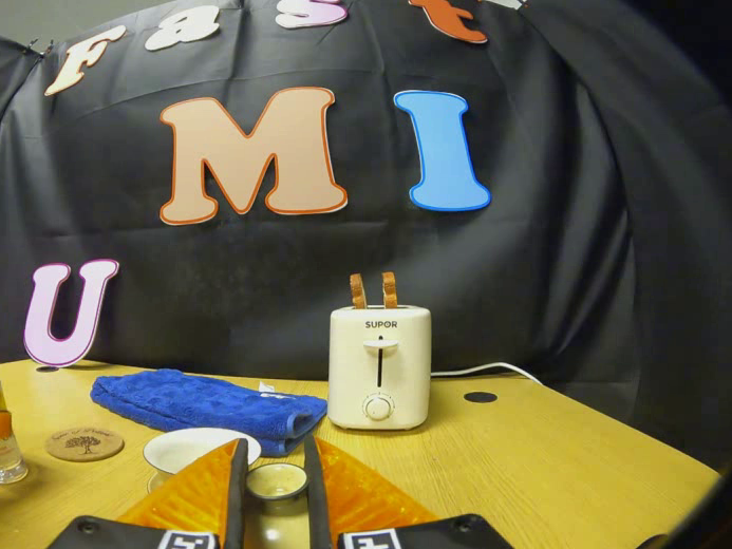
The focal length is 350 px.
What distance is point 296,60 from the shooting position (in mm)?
672

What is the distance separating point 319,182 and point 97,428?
0.62 metres

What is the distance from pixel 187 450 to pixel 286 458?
0.13 metres

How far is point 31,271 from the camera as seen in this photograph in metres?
0.58

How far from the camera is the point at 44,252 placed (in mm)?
593

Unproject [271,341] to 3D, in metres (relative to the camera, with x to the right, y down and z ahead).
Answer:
(-0.195, 0.161, 0.679)

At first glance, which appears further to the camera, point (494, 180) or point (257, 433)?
point (494, 180)

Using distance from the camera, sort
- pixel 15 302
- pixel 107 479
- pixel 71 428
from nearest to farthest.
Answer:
pixel 107 479
pixel 71 428
pixel 15 302

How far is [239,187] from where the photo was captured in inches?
25.05

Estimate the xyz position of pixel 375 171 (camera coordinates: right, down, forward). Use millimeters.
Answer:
(28, -236, 665)

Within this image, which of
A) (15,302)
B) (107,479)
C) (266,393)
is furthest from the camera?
(15,302)

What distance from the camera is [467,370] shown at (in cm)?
66.2

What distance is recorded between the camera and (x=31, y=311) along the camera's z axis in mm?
551

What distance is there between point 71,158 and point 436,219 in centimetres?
94.4

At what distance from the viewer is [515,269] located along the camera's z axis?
2.112 feet

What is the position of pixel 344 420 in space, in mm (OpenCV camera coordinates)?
(-19, 212, 399)

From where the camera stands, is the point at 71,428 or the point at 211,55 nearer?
the point at 71,428

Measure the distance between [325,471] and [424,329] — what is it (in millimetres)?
309

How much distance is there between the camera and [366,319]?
1.318 ft

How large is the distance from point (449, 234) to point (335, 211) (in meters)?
0.23

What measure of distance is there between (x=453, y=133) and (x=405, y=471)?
698 millimetres

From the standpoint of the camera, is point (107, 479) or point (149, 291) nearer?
point (107, 479)

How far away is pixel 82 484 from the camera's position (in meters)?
0.16
